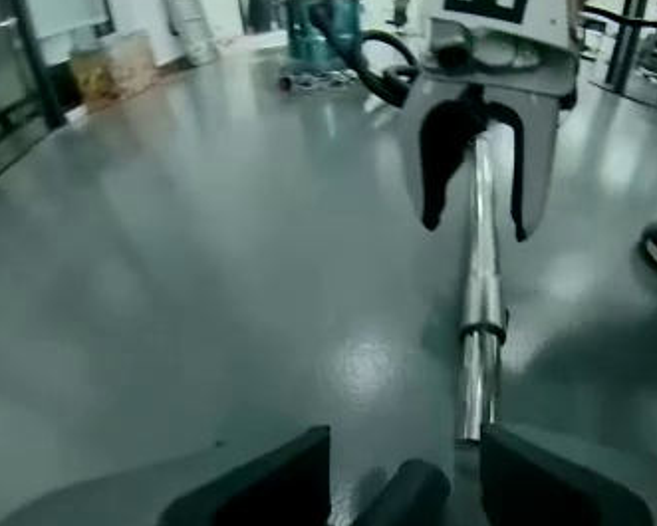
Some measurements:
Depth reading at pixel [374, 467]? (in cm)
about 18.9 centimetres
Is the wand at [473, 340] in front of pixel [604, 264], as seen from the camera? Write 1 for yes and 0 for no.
1
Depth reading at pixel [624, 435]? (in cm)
about 14.6 centimetres
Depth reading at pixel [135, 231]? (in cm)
about 49.7 centimetres
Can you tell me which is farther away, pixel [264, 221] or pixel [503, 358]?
pixel [264, 221]
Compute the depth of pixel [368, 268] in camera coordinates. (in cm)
about 34.2 centimetres
